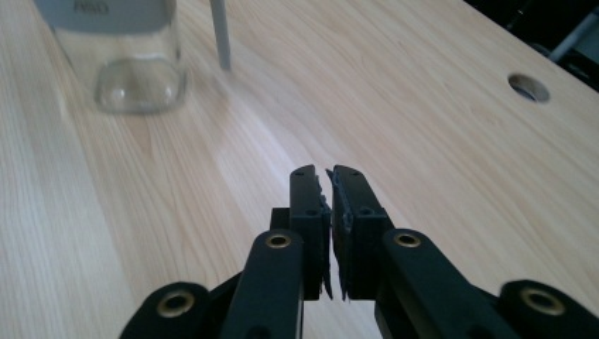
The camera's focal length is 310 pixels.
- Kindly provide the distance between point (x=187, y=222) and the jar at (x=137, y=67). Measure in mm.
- Approximately 117 mm.
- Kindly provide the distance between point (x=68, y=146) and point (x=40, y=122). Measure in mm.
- Approximately 33 mm.
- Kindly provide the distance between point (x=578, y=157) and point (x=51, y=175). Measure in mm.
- Approximately 446 mm.
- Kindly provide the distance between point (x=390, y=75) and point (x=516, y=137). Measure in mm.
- Approximately 137 mm.
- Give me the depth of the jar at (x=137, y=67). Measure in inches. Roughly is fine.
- The depth is 9 in.
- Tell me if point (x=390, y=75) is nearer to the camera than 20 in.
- yes
